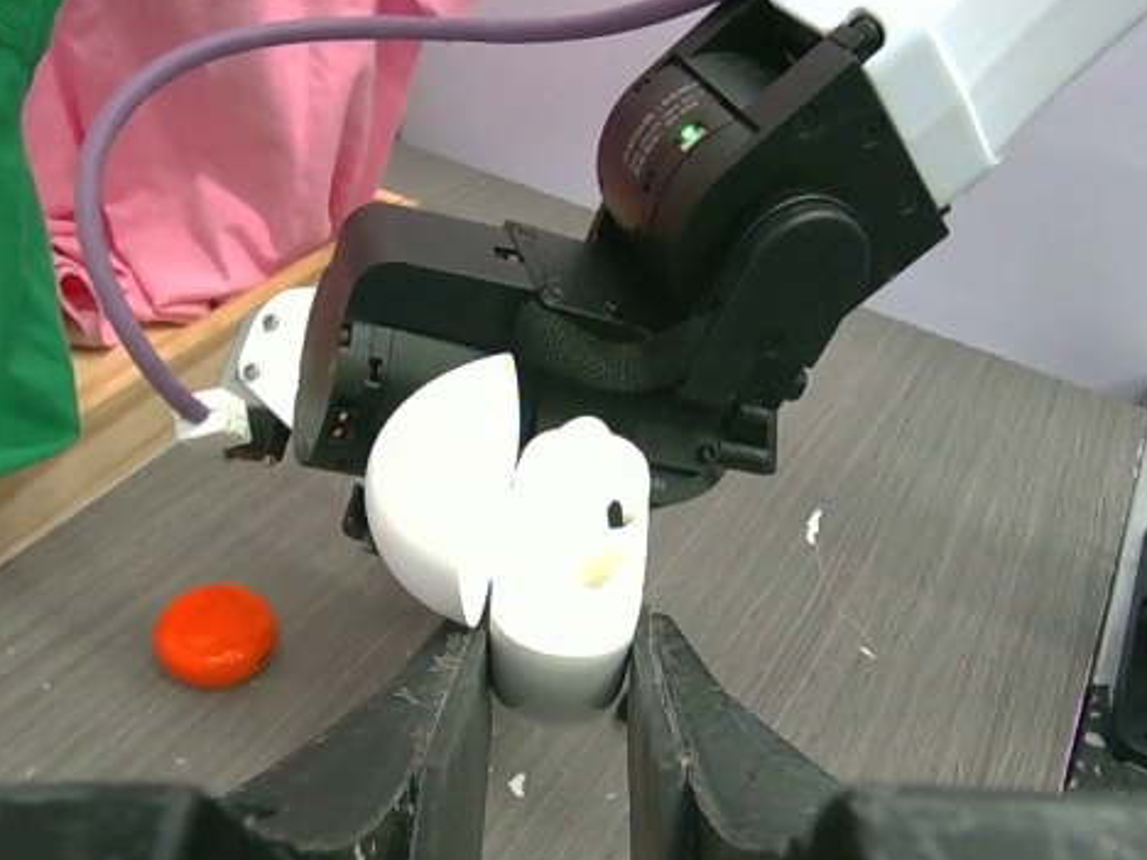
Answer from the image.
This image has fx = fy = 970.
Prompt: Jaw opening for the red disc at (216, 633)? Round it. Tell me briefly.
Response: Just about 5 cm.

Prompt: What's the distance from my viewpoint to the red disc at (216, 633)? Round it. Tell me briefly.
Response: About 40 cm from the camera.

